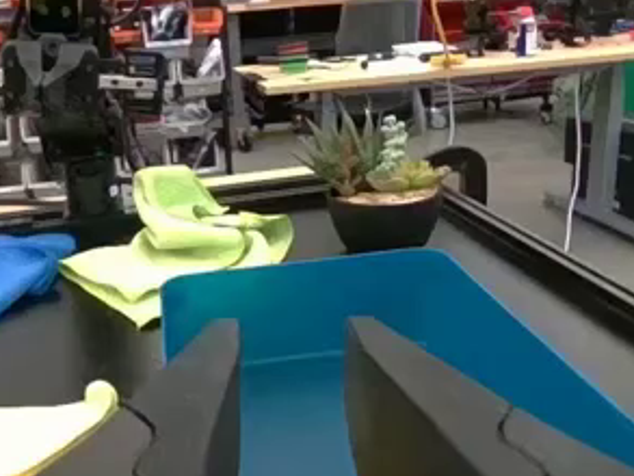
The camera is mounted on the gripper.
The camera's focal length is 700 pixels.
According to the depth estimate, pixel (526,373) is 14 inches from the camera.
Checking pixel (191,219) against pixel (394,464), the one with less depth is pixel (394,464).
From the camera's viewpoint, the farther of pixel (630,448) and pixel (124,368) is pixel (124,368).
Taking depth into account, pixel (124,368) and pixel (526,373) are 10 inches apart.
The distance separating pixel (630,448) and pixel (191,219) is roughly 18 inches.
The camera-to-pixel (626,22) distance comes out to 105 inches.
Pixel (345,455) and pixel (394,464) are 12 inches apart.
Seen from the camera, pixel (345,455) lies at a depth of 15 inches.
